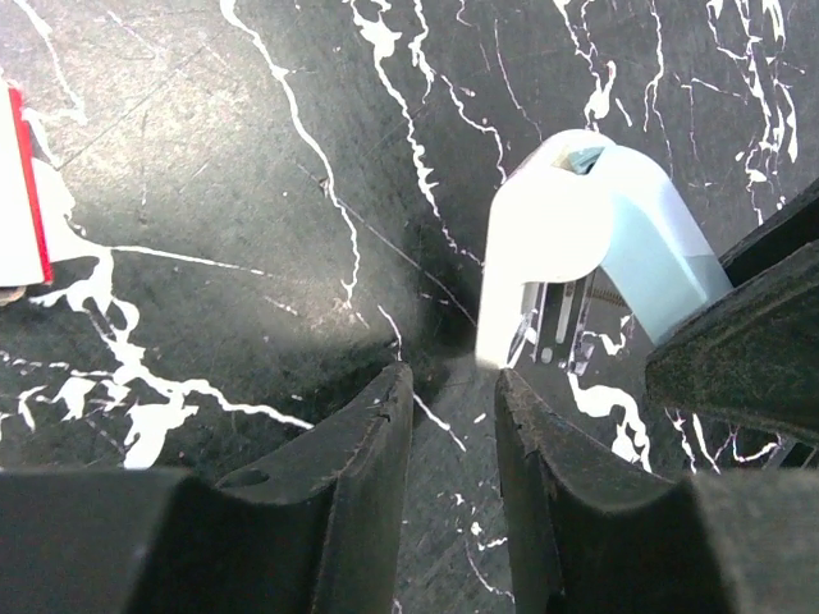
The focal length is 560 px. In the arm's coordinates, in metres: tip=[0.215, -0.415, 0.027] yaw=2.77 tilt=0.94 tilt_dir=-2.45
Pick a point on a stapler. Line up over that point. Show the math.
Stapler: pixel (588, 214)
Where the gripper would land: (427, 370)
Offset right in the image ≈ 0.004 m
Offset up in the image ≈ 0.041 m
Image right, in the arm's axes = (cos(yaw), sin(yaw)) = (cos(2.77), sin(2.77)) = (-0.932, 0.363)
Image up, in the arm's axes = (-sin(yaw), cos(yaw)) = (-0.363, -0.932)
Move = offset right × image right + offset up × image up = 0.004 × (-0.932, 0.363) + 0.041 × (-0.363, -0.932) = (-0.019, -0.037) m
Goal = tip + move = (0.215, -0.415) + (-0.019, -0.037) = (0.196, -0.452) m
Distance to move = √((-0.019)² + (-0.037)²) = 0.042 m
Lined up before moving (within 0.02 m)? 0.042 ≥ 0.02, so no
